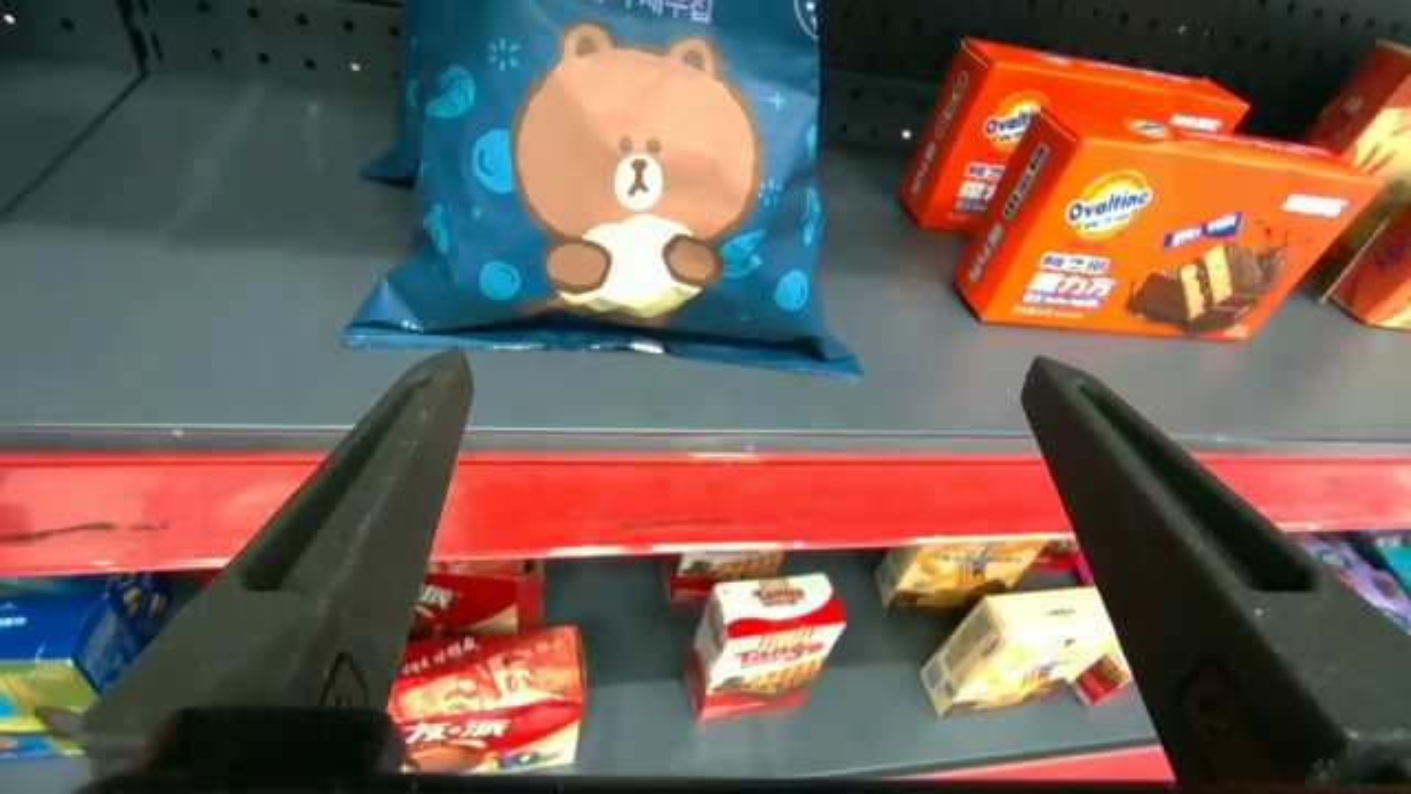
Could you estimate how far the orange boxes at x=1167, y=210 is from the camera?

The orange boxes at x=1167, y=210 sits about 34.7 centimetres away.

